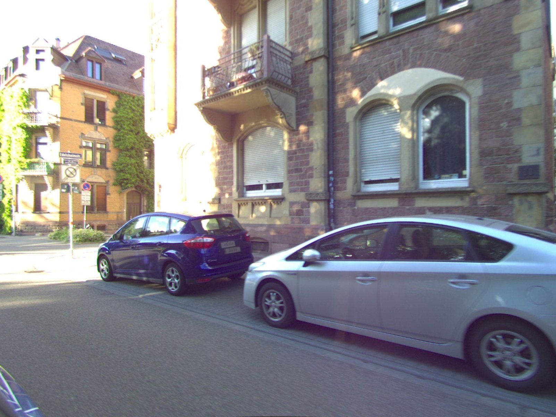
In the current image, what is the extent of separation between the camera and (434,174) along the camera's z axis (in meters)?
7.42

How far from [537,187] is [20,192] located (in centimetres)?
3054

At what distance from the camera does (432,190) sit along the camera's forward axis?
6935mm

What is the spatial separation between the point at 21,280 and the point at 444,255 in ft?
31.4

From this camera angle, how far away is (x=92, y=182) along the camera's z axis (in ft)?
89.5

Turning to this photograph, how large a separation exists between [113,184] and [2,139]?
363 inches

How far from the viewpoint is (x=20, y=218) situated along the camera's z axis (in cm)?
2553

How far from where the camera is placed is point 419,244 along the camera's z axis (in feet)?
14.1

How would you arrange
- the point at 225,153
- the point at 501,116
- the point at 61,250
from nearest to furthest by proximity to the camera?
the point at 501,116 → the point at 225,153 → the point at 61,250

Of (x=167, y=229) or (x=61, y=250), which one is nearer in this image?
(x=167, y=229)

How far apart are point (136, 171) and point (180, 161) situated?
61.7 feet

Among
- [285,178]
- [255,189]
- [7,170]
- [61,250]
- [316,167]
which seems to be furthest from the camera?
[7,170]

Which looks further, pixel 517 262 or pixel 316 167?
pixel 316 167

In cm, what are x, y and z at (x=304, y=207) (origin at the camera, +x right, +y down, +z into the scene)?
(67, -3, 879)

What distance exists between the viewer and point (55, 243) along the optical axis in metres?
21.5

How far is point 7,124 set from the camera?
2582cm

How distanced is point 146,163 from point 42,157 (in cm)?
786

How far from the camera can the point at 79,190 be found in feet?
86.9

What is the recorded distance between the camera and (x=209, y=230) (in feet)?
21.4

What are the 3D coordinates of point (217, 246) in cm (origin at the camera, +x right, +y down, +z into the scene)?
(-115, 69, 656)

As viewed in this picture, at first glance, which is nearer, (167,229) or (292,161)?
(167,229)

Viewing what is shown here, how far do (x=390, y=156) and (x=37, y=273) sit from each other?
9.97 metres

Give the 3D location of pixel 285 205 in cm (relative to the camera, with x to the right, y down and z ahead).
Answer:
(21, -7, 917)
